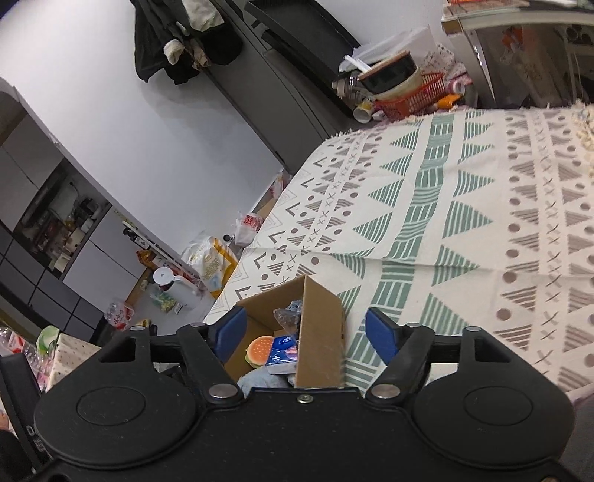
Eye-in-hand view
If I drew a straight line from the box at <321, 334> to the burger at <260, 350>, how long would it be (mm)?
That's roughly 119mm.
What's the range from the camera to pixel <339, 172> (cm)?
Maybe 62.6cm.
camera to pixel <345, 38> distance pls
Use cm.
Roughly 81.8cm.
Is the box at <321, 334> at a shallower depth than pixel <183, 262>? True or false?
True
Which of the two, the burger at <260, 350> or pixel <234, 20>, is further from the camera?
Pixel <234, 20> is farther.
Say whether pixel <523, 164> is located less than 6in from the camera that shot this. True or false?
False
